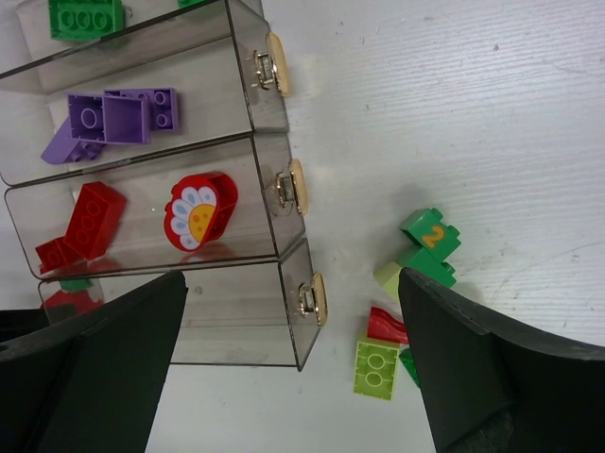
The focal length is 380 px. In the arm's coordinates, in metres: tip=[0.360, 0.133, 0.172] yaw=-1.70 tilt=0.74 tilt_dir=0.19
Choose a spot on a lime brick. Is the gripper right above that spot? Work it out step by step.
Lime brick: pixel (375, 370)
Spot straight below the gripper: (351, 220)
Error right in the image ≈ 0.022 m
Error up in the image ≈ -0.114 m
Image right, in the arm's axes = (cos(yaw), sin(yaw)) = (cos(-1.70), sin(-1.70)) = (-0.129, -0.992)
Image up, in the arm's axes = (-sin(yaw), cos(yaw)) = (0.992, -0.129)
Move = error right * image right + error up * image up = 0.022 * (-0.129, -0.992) + (-0.114) * (0.992, -0.129) = (-0.116, -0.007) m
Target = tip + move = (0.360, 0.133) + (-0.116, -0.007) = (0.244, 0.126) m
Length of the move = sqrt((-0.116)^2 + (-0.007)^2) = 0.116 m
Lined up (within 0.02 m)? 0.116 >= 0.02, so no
